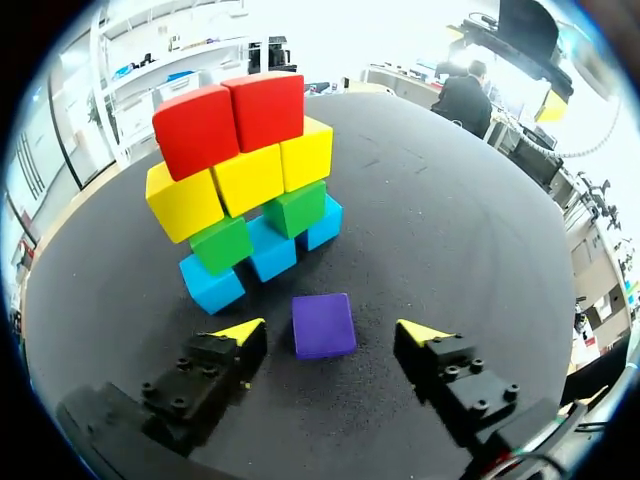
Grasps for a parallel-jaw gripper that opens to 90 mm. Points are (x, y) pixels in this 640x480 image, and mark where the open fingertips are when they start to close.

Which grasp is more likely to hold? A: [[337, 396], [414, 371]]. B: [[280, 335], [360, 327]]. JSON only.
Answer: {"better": "B", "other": "misses"}

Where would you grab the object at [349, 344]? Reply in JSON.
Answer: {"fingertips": [[277, 335], [364, 328]]}

